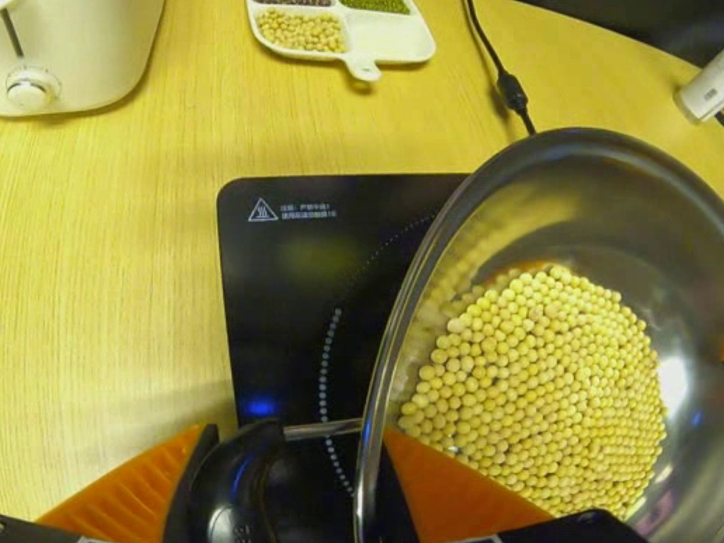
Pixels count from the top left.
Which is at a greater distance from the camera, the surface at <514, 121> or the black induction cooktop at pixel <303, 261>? Looking at the surface at <514, 121> and the black induction cooktop at pixel <303, 261>, the one further back is the surface at <514, 121>.
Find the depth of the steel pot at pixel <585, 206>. From where the picture was taken, the steel pot at pixel <585, 206> is about 194 millimetres away.
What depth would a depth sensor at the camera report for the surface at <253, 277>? The depth of the surface at <253, 277> is 185 millimetres.
